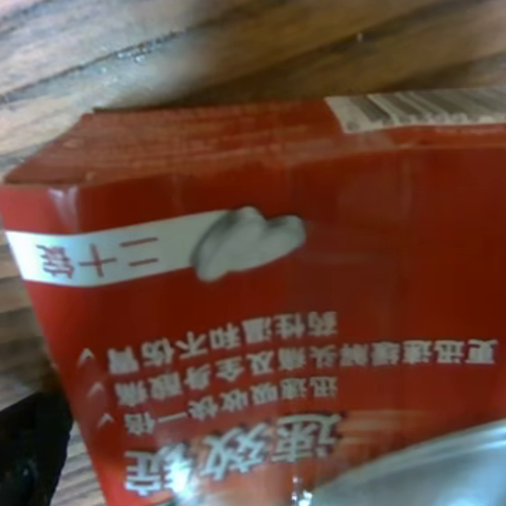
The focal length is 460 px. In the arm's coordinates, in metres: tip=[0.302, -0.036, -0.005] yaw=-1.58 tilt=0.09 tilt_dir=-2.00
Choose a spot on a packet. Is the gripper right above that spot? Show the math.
Packet: at (332, 272)
Spot straight below the gripper: (276, 401)
Error right in the image ≈ 0.005 m
Error up in the image ≈ 0.048 m
Image right, in the arm's axes = (cos(yaw), sin(yaw)) = (cos(-1.58), sin(-1.58)) = (-0.009, -1.000)
Image up, in the arm's axes = (-sin(yaw), cos(yaw)) = (1.000, -0.009)
Move = error right × image right + error up × image up = 0.005 × (-0.009, -1.000) + 0.048 × (1.000, -0.009) = (0.048, -0.005) m
New position = tip + move = (0.302, -0.036) + (0.048, -0.005) = (0.350, -0.041) m
Distance to move = √(0.048² + (-0.005)²) = 0.048 m
Lined up (within 0.02 m)? 0.048 ≥ 0.02, so no
